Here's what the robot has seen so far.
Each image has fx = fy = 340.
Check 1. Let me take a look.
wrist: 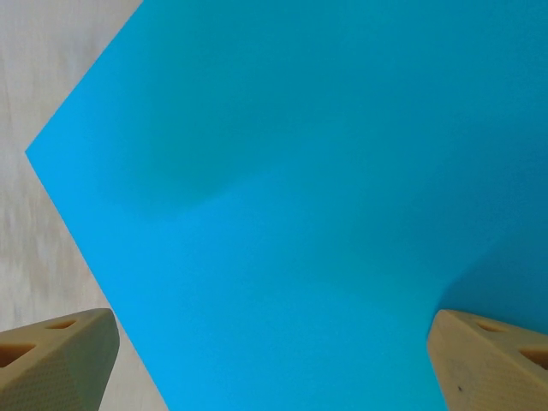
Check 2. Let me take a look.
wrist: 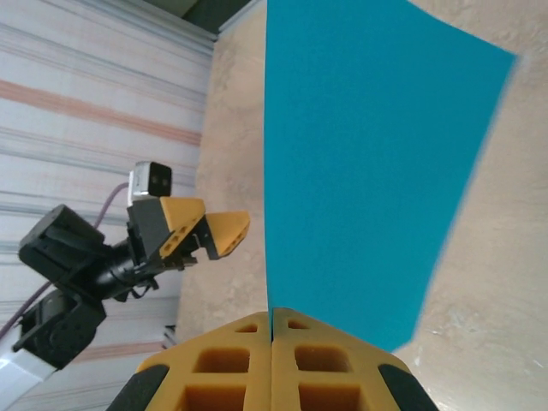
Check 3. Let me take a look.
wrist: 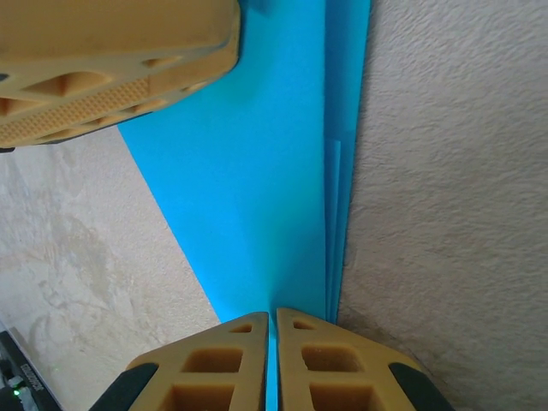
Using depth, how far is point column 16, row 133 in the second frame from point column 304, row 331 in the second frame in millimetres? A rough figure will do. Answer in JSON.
{"result_mm": 769}
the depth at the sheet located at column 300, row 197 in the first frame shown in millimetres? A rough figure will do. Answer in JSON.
{"result_mm": 102}
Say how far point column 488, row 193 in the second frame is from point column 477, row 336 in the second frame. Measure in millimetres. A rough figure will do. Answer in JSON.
{"result_mm": 122}
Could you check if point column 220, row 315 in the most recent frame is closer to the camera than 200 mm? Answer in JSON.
{"result": true}
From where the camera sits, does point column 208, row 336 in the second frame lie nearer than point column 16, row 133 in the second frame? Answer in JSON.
{"result": true}
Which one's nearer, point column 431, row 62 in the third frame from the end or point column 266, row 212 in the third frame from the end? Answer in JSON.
{"result": "point column 431, row 62 in the third frame from the end"}
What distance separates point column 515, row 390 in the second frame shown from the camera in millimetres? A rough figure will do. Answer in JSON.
{"result_mm": 255}
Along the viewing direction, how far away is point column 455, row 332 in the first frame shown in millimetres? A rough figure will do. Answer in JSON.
{"result_mm": 82}
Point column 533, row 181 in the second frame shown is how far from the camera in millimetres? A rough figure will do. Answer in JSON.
{"result_mm": 263}
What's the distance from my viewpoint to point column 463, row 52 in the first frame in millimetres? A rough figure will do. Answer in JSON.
{"result_mm": 77}
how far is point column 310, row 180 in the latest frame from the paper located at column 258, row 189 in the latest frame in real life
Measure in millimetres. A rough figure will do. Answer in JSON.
{"result_mm": 15}
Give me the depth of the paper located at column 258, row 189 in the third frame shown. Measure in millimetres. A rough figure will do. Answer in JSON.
{"result_mm": 79}
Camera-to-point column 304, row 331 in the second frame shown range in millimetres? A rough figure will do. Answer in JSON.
{"result_mm": 77}
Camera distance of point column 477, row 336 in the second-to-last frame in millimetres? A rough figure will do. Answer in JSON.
{"result_mm": 280}
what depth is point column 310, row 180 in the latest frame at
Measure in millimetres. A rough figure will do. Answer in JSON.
{"result_mm": 69}
